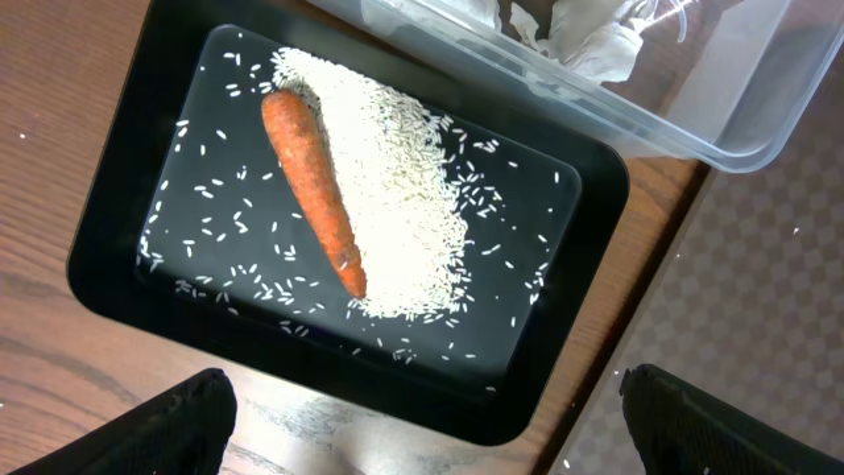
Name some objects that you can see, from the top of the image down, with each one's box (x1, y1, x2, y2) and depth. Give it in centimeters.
clear plastic container: [309, 0, 844, 173]; 21.8 cm
black tray: [69, 0, 629, 445]; 25.7 cm
white crumpled tissue: [510, 0, 655, 84]; 22.6 cm
white rice: [273, 49, 468, 319]; 26.6 cm
orange carrot: [262, 90, 367, 298]; 23.6 cm

